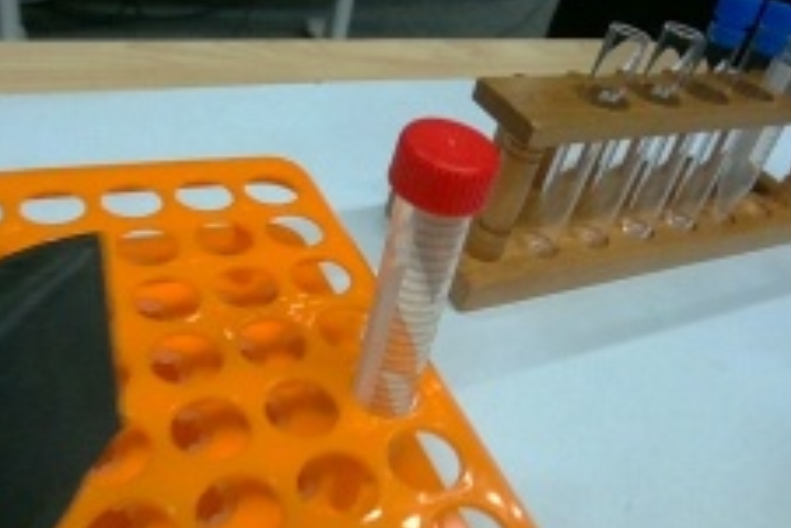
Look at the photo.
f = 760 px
I'd like to know the width of the red cap @ x=446, y=169. No need to be exact.
Something like 0.02 m.
Depth-wise, which is further back, the wooden rack @ x=663, y=117 or the orange rack @ x=187, y=396?
My answer is the wooden rack.
I'd like to know the distance between the wooden rack @ x=663, y=117 and the red cap @ x=446, y=169. No need to be exact.
Somewhere around 0.17 m.
Checking: how far is the red cap @ x=446, y=169 from my camera right now? No need to be exact.
0.15 m or so.
